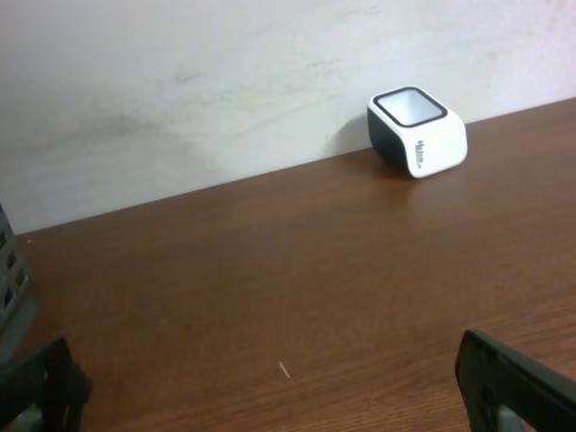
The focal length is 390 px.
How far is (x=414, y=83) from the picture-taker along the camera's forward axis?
62.0 cm

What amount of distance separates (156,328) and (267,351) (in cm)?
12.4

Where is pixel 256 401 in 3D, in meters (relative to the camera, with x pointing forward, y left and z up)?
(0.290, 0.024, -0.139)

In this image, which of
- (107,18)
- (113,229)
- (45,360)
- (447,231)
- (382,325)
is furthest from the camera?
(113,229)

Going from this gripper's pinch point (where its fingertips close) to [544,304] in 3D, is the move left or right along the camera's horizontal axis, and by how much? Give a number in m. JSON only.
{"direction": "right", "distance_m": 0.209}

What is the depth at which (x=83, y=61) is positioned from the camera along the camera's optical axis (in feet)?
1.802

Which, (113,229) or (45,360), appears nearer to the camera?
(45,360)

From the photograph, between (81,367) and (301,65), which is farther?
(301,65)

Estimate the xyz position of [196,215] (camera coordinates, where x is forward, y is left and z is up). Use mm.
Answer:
(577, 138, 1)

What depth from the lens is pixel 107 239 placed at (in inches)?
22.41

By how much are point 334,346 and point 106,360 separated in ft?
0.699

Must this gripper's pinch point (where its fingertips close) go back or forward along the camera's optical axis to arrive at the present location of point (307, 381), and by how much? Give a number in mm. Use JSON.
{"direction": "forward", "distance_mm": 203}

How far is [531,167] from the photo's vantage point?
0.506m

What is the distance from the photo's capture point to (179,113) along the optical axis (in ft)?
1.970

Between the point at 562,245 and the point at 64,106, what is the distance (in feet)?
2.163

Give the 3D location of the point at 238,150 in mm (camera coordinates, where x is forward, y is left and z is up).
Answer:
(641, 83, 108)

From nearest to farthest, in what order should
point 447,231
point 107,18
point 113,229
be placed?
point 447,231, point 107,18, point 113,229

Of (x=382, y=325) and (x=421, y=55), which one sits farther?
(x=421, y=55)

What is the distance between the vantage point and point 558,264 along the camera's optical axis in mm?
352

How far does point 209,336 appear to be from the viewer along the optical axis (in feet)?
1.177

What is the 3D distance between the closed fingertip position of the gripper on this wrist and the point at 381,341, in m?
0.246

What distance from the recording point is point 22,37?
525 millimetres

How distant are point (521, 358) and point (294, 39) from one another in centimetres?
56.7

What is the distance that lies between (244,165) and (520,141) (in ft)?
1.365

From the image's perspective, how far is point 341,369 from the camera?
0.990 ft

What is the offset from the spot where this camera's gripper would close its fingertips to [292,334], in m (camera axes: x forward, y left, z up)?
(0.247, -0.009, -0.070)

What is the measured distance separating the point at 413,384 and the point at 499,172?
34.2 cm
